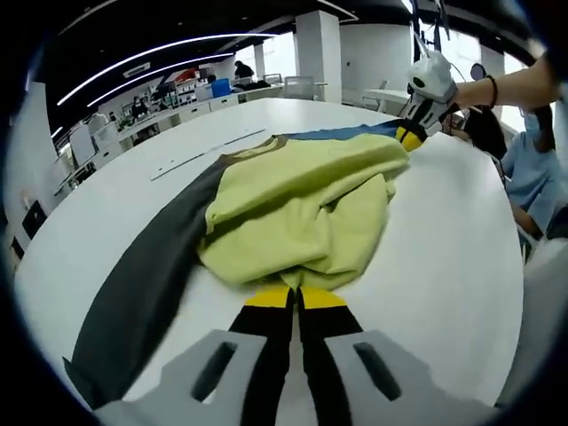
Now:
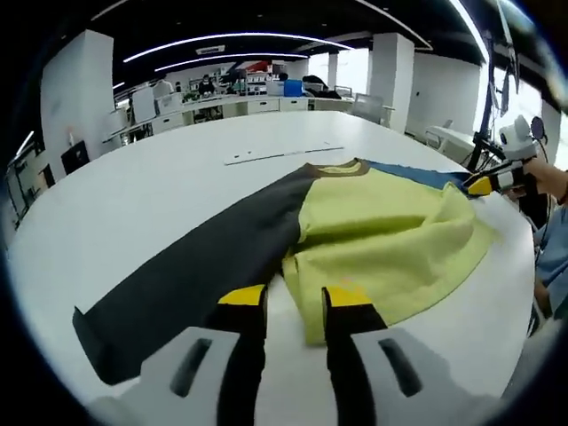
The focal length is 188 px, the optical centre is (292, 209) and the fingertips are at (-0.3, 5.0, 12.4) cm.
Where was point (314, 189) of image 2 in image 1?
[226, 177]
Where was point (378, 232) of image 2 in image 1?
[291, 200]
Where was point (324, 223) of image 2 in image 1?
[231, 207]
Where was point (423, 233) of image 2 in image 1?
[340, 187]
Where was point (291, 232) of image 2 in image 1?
[199, 226]
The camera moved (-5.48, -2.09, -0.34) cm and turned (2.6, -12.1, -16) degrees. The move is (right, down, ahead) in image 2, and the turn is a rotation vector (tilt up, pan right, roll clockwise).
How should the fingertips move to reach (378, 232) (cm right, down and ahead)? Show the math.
Match in image 1: (291, 200)
Lens distortion: too large to triangulate
Depth ≈ 18.9 cm
Right of the camera ≈ 9.4 cm
Down from the camera ≈ 2.5 cm
From the fingertips = (right, down, depth) - fingertips = (9.4, 2.5, 18.9) - (-0.3, 5.0, 12.4) = (9.7, -2.5, 6.5) cm
Is that point where the fingertips would close? no
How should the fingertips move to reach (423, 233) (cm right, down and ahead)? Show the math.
Match in image 1: (340, 187)
Lens distortion: too large to triangulate
Depth ≈ 16.2 cm
Right of the camera ≈ 13.9 cm
Down from the camera ≈ 2.6 cm
From the fingertips = (right, down, depth) - fingertips = (13.9, 2.6, 16.2) - (-0.3, 5.0, 12.4) = (14.2, -2.4, 3.8) cm
Is that point where the fingertips would close? no
